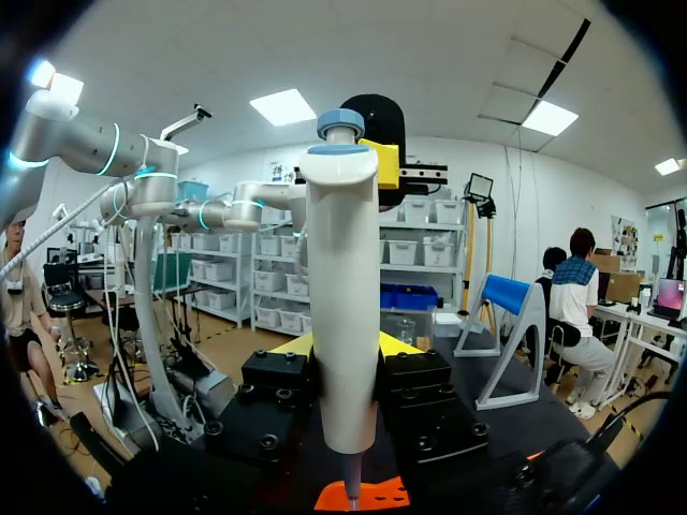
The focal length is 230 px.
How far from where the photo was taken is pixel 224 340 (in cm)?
212.8

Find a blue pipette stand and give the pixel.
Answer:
(514,323)

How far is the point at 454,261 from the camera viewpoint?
2.37 metres

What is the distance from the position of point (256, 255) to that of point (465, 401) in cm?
259.1

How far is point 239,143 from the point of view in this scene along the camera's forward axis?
2.96m

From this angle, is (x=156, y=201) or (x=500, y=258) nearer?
(x=156, y=201)

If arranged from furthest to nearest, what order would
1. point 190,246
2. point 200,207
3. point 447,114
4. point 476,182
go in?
point 190,246
point 447,114
point 476,182
point 200,207

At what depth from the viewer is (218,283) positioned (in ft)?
8.94

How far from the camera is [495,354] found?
561 mm

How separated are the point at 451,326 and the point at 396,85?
6.877ft

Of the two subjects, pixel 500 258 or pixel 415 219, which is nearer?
pixel 415 219

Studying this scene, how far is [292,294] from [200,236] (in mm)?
1735

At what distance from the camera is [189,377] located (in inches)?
34.41

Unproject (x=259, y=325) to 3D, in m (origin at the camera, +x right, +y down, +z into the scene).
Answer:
(-1.097, 0.914, 2.544)

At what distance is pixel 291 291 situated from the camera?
2.49 m

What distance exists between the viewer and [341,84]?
5.757ft

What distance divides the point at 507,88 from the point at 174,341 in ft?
10.68

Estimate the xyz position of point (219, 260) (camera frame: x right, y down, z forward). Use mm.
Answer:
(-1999, 134, 3125)
